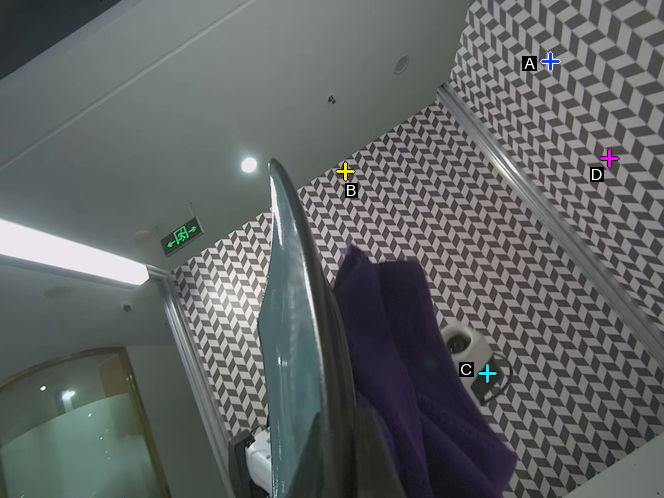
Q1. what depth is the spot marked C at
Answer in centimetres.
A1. around 21.0 cm

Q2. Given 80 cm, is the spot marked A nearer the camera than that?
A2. yes

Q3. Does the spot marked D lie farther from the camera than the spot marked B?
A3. no

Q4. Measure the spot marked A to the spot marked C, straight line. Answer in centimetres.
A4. around 59.5 cm

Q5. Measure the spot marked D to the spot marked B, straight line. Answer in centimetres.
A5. around 56.1 cm

